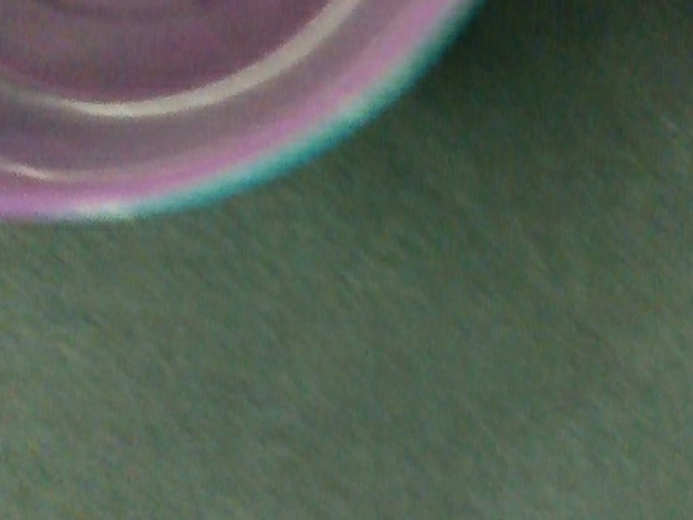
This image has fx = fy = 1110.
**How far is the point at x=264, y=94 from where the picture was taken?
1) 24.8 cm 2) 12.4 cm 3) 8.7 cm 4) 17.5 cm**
4

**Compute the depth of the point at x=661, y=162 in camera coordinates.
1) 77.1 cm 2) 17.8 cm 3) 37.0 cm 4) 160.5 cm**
2

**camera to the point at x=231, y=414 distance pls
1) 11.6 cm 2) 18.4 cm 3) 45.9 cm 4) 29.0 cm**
2

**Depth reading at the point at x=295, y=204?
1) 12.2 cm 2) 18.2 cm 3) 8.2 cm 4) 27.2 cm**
2

